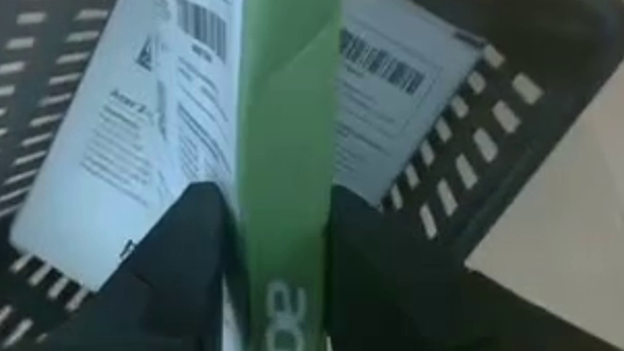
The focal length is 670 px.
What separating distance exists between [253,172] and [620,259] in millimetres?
134

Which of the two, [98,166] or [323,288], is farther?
[98,166]

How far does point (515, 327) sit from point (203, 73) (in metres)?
0.056

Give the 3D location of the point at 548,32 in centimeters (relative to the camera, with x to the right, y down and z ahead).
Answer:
(4.2, -2.6, 12.5)

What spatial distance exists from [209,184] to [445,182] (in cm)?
6.1

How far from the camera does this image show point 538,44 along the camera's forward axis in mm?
127

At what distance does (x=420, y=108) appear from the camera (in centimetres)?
14.8

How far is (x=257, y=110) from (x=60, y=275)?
0.342 feet

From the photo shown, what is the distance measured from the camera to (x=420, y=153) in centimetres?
15.1

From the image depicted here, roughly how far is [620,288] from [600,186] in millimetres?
28

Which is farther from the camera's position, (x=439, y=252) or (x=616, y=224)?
(x=616, y=224)

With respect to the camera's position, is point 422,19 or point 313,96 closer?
point 313,96

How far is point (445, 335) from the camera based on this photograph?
0.066 meters

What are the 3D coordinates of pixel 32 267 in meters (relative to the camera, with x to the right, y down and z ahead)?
(-0.071, 0.023, 0.163)

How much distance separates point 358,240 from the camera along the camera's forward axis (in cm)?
8.6

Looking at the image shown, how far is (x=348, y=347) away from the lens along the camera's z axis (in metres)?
0.088

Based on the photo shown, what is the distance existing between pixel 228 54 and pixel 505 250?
0.416 feet

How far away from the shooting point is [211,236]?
8.1 cm

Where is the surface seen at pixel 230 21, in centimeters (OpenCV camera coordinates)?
(-1.1, -2.0, 8.4)

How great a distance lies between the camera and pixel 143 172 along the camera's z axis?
15.2 cm

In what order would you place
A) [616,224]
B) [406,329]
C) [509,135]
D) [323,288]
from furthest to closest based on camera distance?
[616,224]
[509,135]
[323,288]
[406,329]

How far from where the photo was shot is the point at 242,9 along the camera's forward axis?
0.259ft

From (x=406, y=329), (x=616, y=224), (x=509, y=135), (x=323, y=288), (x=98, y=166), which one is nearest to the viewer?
(x=406, y=329)
